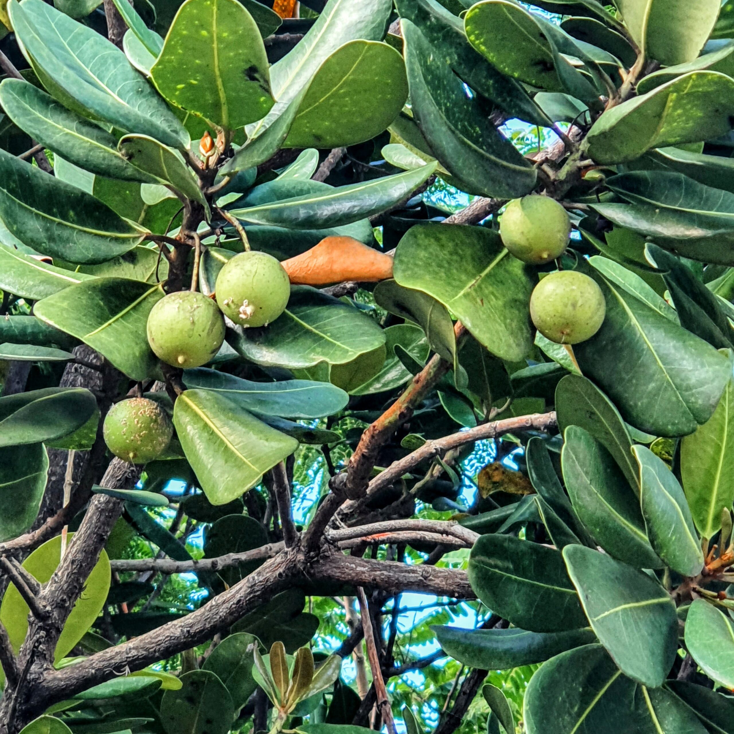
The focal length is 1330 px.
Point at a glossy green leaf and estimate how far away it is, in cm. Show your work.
Pixel: (337, 202)
Edge pixels: (237, 218), (432, 172)
Size in the image = sqrt((432 - 237)^2 + (218 - 172)^2) = 200 px
Actual size ≈ 9.6 cm
Distance from the camera = focal length * actual size / size in the image = 1330 * 9.6 / 200 = 63.8 cm
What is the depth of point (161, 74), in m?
0.589
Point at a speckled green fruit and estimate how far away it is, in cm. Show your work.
Pixel: (185, 329)
Edge pixels: (147, 327), (224, 331)
Size in the image = sqrt((224 - 147)^2 + (331 - 327)^2) = 77 px
Actual size ≈ 3.5 cm
Distance from the camera = focal length * actual size / size in the image = 1330 * 3.5 / 77 = 60.5 cm
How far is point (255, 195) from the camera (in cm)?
68.3
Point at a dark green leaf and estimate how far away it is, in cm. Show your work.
Pixel: (460, 126)
Edge pixels: (401, 25), (511, 196)
Size in the image = sqrt((511 - 401)^2 + (196 - 25)^2) = 203 px
Actual size ≈ 9.2 cm
Distance from the camera = focal length * actual size / size in the image = 1330 * 9.2 / 203 = 60.3 cm
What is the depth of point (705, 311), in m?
0.686
